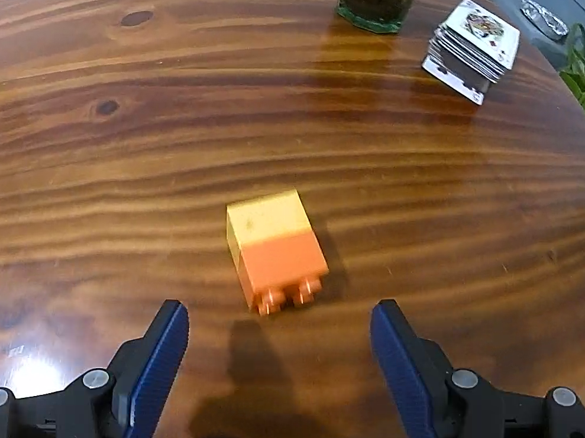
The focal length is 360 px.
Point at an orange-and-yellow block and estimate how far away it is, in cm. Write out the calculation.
Location: (271, 238)
Edge pixels: (259, 198), (291, 299)
Span in pixels = sqrt((291 - 259)^2 + (299 - 198)^2) = 106 px
Real span ≈ 4.4 cm
Depth = focal length * real span / span in pixels = 360 * 4.4 / 106 = 14.9 cm
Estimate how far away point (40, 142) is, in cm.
19.2
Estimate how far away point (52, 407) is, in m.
0.065
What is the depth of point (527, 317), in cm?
17.4
